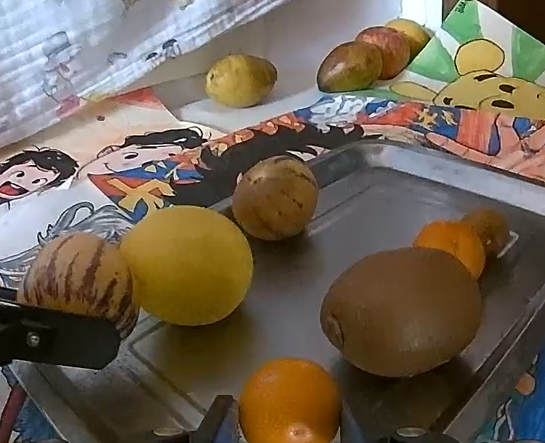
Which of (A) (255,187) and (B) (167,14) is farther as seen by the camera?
(B) (167,14)

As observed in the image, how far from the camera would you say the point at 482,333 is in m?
0.232

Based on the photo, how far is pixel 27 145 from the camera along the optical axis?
18.39 inches

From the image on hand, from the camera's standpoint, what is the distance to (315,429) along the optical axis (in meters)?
0.128

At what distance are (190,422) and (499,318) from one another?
0.149 meters

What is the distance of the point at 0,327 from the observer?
13.4cm

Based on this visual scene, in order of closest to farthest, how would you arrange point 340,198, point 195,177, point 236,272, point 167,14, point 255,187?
point 236,272
point 255,187
point 340,198
point 195,177
point 167,14

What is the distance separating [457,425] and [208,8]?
0.445 m

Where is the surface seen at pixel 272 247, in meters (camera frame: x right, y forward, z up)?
(0.000, 0.311, -0.015)

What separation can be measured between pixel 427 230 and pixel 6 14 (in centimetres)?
36.6

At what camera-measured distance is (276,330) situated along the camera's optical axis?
0.826ft

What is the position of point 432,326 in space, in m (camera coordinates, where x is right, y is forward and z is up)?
(0.060, 0.194, -0.038)

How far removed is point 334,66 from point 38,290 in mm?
427

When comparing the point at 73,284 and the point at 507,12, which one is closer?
the point at 73,284

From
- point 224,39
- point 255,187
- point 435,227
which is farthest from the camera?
point 224,39

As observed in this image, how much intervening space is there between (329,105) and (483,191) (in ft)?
0.714

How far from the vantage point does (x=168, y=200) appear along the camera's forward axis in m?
0.373

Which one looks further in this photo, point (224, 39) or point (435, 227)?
point (224, 39)

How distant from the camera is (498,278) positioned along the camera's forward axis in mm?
266

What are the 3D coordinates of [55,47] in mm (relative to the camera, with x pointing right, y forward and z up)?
(-185, 427, 153)

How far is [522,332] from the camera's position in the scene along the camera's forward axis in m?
0.210

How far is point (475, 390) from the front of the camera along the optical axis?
0.640 ft

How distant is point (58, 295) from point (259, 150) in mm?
267
